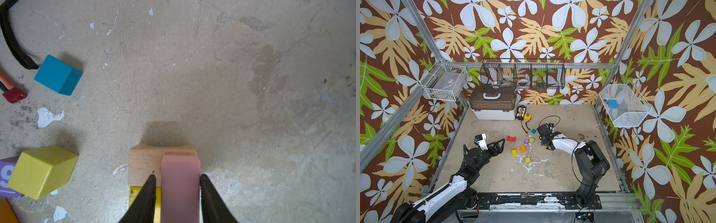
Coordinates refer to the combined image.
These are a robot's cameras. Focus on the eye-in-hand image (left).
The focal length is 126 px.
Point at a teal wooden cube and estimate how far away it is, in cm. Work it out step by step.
Position in the image: (57, 74)
Endpoints: (51, 89), (64, 63)
Apparent span = sqrt((64 - 51)**2 + (89 - 63)**2) = 29 px
Actual span ~ 2.8 cm
Depth = focal length * actual span / apparent span = 126 * 2.8 / 29 = 12.2 cm
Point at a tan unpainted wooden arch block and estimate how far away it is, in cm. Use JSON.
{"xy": [144, 163], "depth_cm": 10.8}
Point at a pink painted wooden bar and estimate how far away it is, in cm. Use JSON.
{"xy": [180, 188], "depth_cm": 9.2}
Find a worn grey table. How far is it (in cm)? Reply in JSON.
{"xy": [250, 87], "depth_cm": 14.5}
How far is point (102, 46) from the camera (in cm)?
14.7
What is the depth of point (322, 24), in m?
0.152
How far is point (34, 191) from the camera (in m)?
0.106
